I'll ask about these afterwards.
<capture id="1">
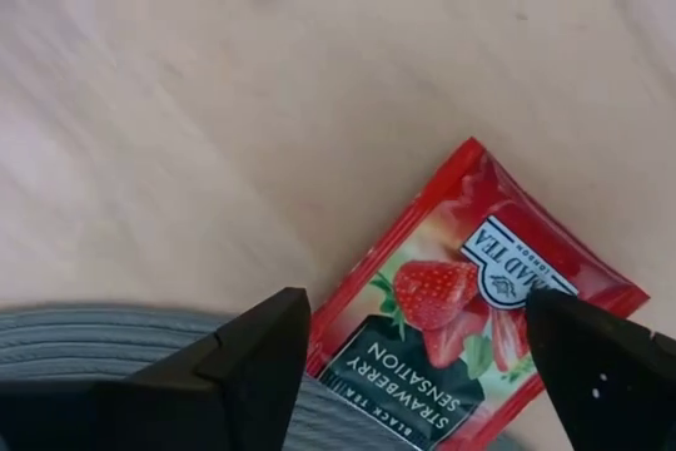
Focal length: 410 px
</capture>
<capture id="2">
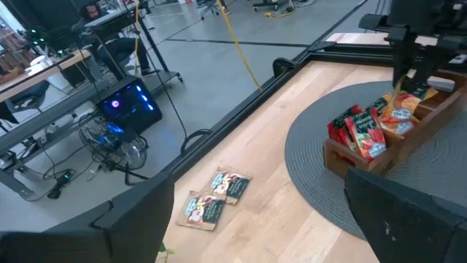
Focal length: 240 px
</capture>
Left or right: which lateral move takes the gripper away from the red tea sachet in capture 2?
left

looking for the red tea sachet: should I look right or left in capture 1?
right

